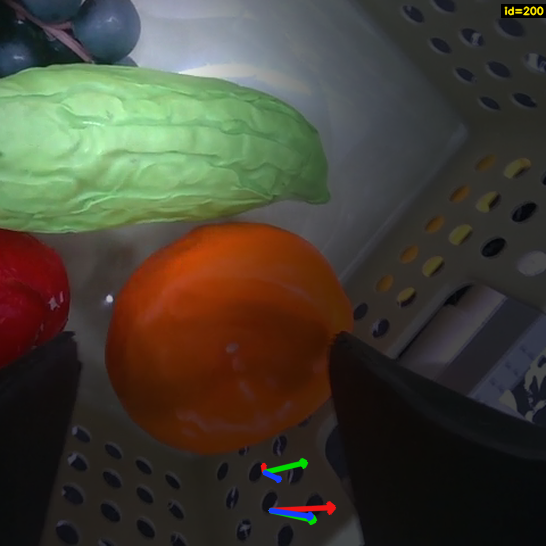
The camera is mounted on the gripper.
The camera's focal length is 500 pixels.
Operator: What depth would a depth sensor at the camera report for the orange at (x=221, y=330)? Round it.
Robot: Relative to the camera, the orange at (x=221, y=330) sits at a depth of 14 centimetres.
